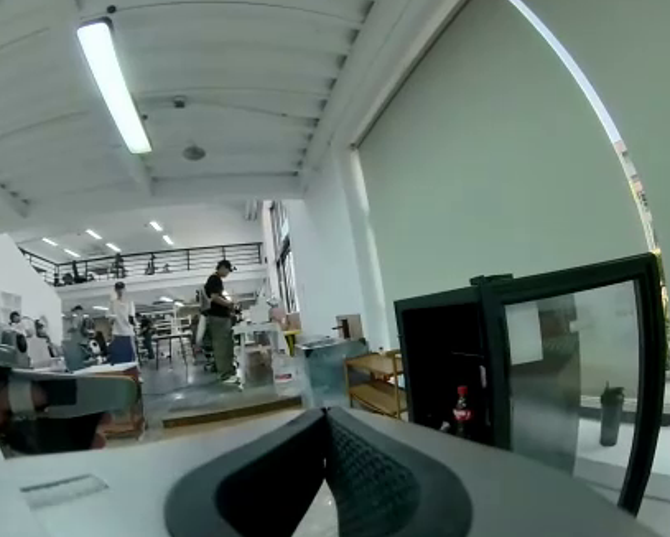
- nearer to lens (point (206,137) / point (418,88)): point (418,88)
- nearer to lens (point (191,78) / point (139,182)): point (191,78)
- nearer to lens (point (394,109) / point (346,205)): point (394,109)
